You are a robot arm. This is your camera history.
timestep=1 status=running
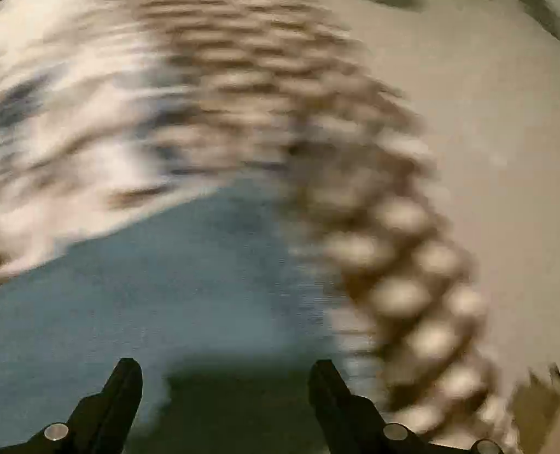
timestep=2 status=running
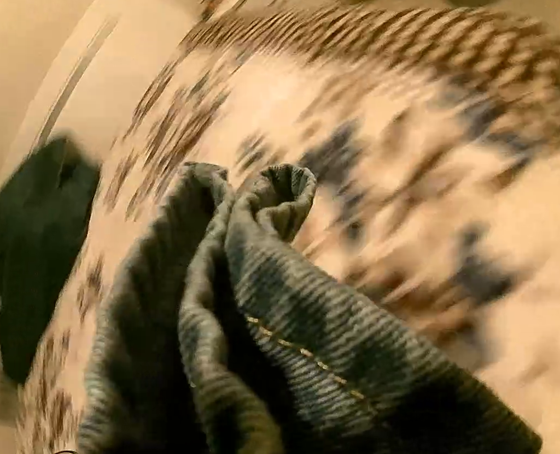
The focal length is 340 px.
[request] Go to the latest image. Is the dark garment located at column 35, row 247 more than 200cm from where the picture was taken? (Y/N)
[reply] N.
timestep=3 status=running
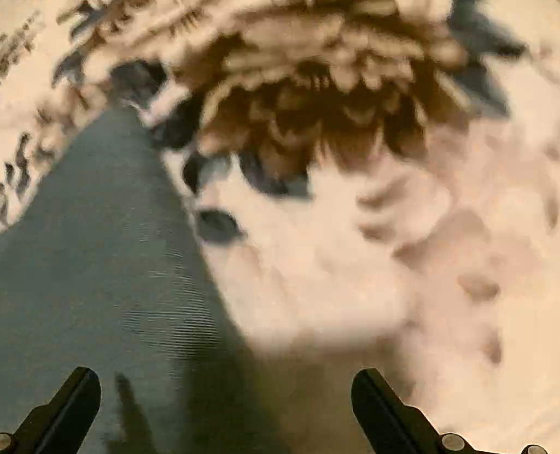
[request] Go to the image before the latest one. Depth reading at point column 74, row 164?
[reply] 129.0cm.
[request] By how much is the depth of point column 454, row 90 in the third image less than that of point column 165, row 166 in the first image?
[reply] 8.6cm.
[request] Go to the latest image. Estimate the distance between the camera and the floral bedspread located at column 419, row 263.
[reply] 14.0cm.
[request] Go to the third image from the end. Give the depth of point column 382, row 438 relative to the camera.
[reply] 6.6cm.
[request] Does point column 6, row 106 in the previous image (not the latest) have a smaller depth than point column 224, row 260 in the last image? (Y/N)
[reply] N.
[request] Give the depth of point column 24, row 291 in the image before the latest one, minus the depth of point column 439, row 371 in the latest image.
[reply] 79.4cm.
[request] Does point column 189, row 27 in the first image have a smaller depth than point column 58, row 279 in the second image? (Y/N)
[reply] Y.
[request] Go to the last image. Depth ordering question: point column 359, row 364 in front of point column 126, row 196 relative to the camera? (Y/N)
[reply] Y.
